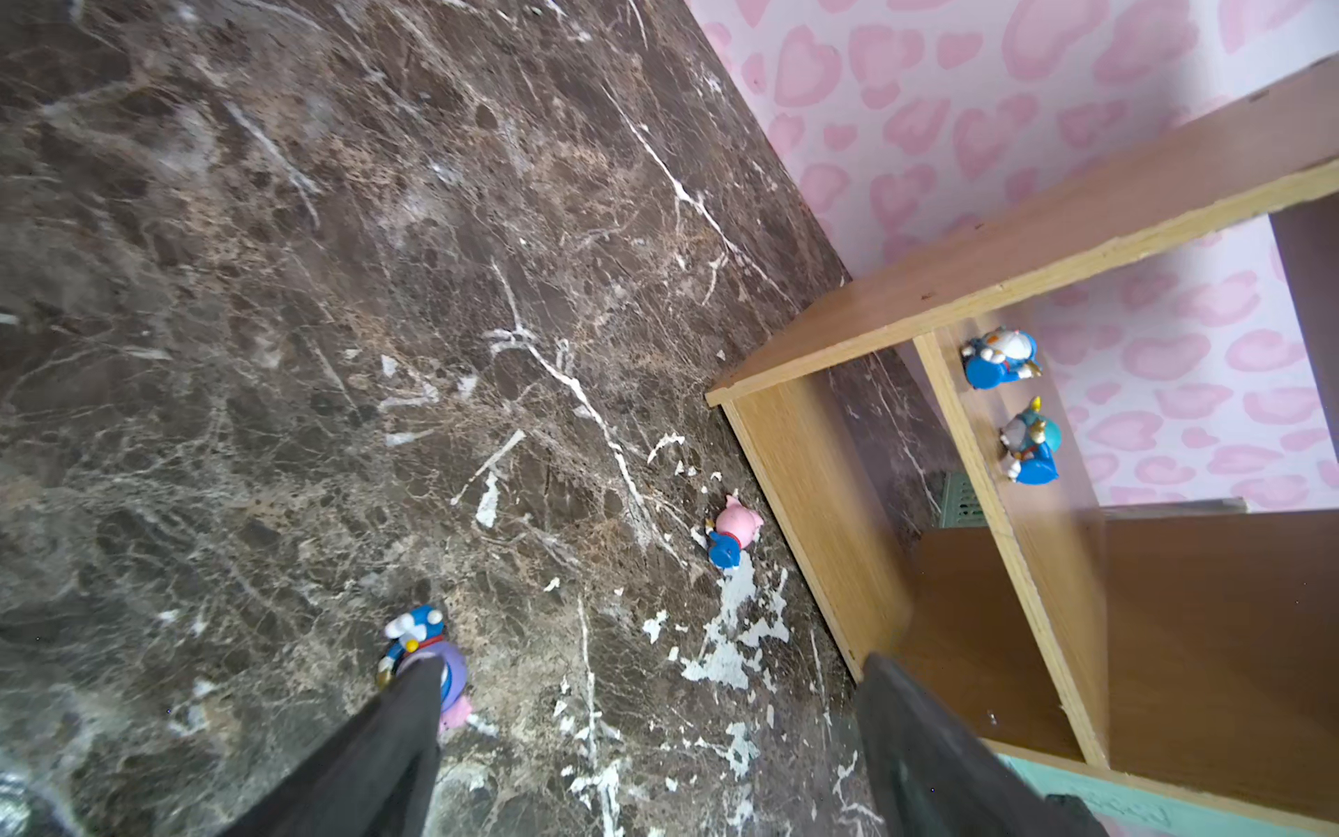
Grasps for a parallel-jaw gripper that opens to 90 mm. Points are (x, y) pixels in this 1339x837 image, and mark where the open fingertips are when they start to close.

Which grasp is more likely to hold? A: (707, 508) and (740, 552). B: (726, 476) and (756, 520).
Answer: A

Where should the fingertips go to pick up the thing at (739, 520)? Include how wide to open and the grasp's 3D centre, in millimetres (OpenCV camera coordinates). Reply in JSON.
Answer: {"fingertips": [[699, 490], [747, 567]], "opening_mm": 72, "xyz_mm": [54, 81, 360]}

